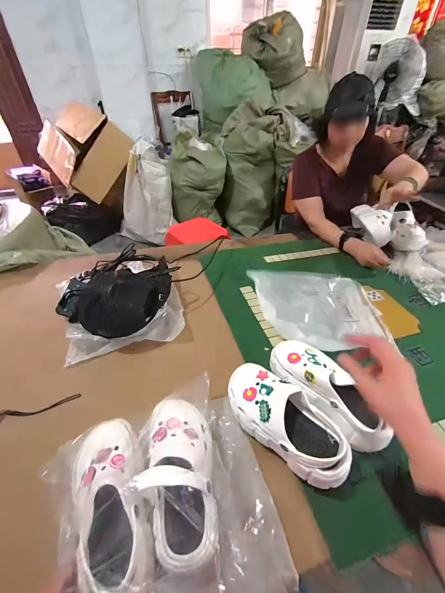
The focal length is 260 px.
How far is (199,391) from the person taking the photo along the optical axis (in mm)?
515

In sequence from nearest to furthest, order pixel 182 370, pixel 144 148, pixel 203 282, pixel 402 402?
pixel 402 402 < pixel 182 370 < pixel 203 282 < pixel 144 148

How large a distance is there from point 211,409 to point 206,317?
1.072ft

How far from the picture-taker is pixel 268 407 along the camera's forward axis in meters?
0.473

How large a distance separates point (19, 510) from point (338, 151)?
4.802 feet

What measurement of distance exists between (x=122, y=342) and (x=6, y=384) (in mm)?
397

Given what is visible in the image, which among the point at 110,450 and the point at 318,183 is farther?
the point at 318,183

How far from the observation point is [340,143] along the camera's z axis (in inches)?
42.82

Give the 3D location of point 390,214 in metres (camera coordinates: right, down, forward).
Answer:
(0.704, -0.345, 1.109)

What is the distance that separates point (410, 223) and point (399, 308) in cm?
45.5

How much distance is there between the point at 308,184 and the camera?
4.106ft

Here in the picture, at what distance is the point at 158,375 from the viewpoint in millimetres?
764

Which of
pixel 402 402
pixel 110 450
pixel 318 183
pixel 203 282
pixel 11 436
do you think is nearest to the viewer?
pixel 402 402

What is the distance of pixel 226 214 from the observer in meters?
2.616

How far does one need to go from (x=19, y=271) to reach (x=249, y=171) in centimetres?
200.2

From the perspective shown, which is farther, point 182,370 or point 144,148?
point 144,148

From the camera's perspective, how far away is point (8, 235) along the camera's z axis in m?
0.984

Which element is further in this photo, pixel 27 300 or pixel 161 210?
pixel 161 210

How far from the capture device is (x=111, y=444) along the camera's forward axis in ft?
1.443

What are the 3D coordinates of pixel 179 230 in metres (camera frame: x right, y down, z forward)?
(-0.248, -0.384, 1.531)

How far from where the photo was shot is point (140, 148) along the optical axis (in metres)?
2.024

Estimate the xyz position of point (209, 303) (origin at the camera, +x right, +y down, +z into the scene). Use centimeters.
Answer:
(-4.2, 2.1, 84.6)

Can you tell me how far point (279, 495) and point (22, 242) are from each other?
1.225 m
